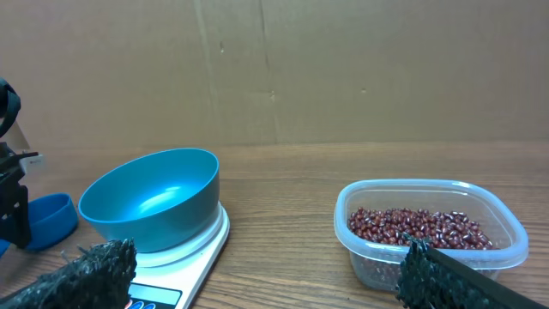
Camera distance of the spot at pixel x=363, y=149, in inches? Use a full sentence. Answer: The spot at pixel x=363, y=149 lies at roughly 22.7 inches from the camera.
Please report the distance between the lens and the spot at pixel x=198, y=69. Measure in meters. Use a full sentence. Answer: The z-distance from the camera to the spot at pixel x=198, y=69 is 0.628 meters.
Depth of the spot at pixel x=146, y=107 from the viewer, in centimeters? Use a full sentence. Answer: Seen from the camera, the spot at pixel x=146, y=107 lies at a depth of 70.6 centimeters.
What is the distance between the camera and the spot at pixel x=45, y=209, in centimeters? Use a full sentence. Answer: The spot at pixel x=45, y=209 lies at roughly 43.9 centimeters from the camera.
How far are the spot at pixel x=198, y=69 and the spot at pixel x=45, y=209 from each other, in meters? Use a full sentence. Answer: The Euclidean distance from the spot at pixel x=198, y=69 to the spot at pixel x=45, y=209 measures 0.388 meters.
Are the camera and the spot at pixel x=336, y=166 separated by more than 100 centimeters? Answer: no
